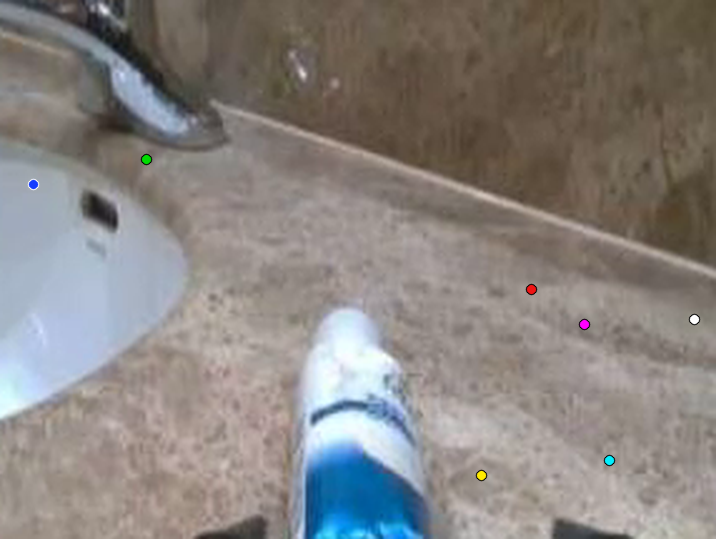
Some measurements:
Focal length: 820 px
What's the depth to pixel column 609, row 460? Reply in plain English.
Pixel column 609, row 460 lies at roughly 27.5 cm from the camera.
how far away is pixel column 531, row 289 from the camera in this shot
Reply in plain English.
Pixel column 531, row 289 is at a depth of 38.4 cm.
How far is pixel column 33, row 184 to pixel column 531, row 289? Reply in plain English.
The Euclidean distance from pixel column 33, row 184 to pixel column 531, row 289 measures 36.5 cm.
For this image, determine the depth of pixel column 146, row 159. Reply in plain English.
The z-distance from the camera to pixel column 146, row 159 is 53.4 cm.
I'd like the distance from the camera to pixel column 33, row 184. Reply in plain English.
In this image, the depth of pixel column 33, row 184 is roughly 57.1 cm.
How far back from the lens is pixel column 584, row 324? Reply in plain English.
Measured from the camera, pixel column 584, row 324 is 35.4 cm away.
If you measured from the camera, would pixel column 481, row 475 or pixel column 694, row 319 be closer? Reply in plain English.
Weighing pixel column 481, row 475 against pixel column 694, row 319 for camera distance, the nearer is pixel column 481, row 475.
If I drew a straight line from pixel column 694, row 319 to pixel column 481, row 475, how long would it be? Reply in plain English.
Measured in 3D, the distance from pixel column 694, row 319 to pixel column 481, row 475 is 14.6 cm.
